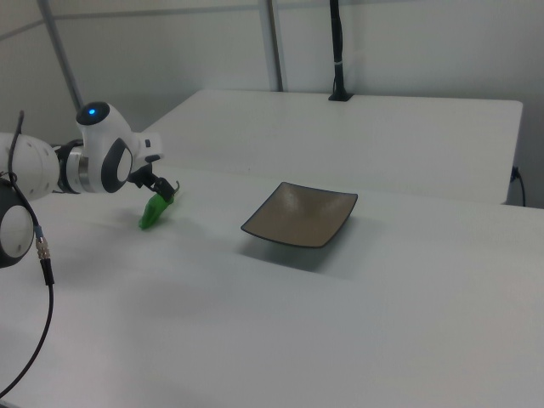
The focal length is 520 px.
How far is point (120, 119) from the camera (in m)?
1.063
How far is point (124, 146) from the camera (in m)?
1.058
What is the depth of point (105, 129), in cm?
102.6
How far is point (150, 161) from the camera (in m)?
1.165
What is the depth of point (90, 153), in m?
1.020
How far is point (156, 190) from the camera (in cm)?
126.7
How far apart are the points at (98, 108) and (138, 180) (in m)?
0.224
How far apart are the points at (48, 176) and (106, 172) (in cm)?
20.8
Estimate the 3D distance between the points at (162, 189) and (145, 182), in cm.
5.1
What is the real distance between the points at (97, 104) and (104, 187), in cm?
16.9
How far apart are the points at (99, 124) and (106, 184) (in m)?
0.120
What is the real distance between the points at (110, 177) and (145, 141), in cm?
16.5
